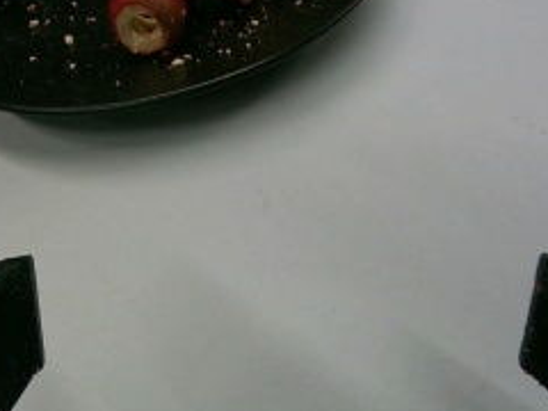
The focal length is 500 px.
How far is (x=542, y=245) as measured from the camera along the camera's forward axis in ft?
0.458

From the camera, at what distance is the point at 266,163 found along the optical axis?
170 mm

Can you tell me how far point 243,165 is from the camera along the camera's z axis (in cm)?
17.0

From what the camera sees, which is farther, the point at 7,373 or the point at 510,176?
the point at 510,176

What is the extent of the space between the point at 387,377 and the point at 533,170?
0.082 meters

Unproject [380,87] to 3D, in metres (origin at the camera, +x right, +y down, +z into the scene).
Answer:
(0.039, -0.043, 0.189)

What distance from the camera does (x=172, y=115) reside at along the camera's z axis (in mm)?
191

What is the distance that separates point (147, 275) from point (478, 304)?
0.091 m

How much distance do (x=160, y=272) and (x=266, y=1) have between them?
5.14 inches

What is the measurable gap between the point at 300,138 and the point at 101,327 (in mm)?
91

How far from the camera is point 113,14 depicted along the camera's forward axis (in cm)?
18.7

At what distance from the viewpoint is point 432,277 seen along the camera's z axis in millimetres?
137

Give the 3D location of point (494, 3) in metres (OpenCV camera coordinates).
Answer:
(0.090, -0.083, 0.215)

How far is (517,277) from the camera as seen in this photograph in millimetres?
134

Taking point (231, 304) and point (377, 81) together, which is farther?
point (377, 81)

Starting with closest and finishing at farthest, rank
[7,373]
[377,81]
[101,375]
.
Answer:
[7,373], [101,375], [377,81]

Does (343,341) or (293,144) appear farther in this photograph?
(293,144)

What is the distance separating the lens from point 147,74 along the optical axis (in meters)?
0.184

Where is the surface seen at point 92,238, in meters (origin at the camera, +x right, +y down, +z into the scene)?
(-0.059, 0.011, 0.156)

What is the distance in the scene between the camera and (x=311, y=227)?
0.151 m

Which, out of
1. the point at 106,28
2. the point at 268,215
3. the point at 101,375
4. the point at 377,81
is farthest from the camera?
the point at 106,28

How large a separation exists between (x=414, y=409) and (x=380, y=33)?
15.2 centimetres

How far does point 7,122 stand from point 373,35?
0.510 feet
